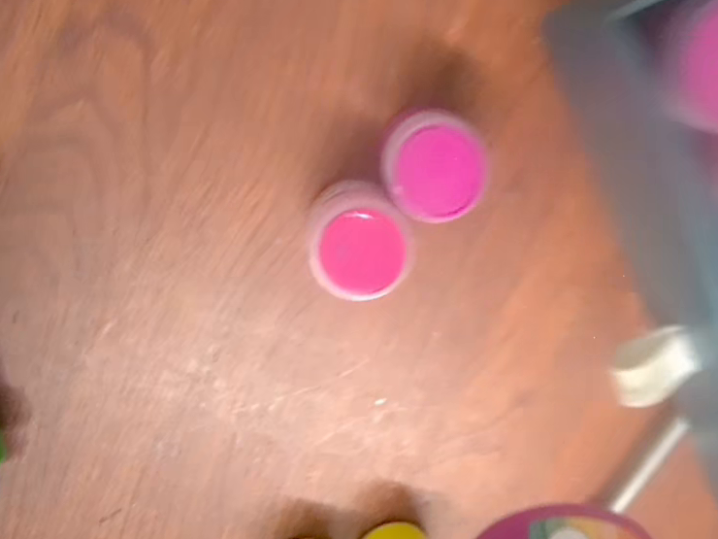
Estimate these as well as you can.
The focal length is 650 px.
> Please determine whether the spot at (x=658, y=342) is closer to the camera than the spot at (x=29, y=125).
yes
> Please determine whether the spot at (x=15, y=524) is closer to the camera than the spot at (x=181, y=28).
no
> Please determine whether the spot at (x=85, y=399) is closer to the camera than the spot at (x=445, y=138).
no
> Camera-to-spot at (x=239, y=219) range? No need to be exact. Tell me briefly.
The camera is 259 mm from the spot at (x=239, y=219).
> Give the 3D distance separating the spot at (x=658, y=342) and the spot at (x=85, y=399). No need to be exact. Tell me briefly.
About 204 mm, straight-line.
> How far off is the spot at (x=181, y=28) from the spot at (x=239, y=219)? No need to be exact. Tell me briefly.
About 61 mm apart.
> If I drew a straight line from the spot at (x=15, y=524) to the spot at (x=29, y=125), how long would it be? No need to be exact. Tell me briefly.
approx 139 mm
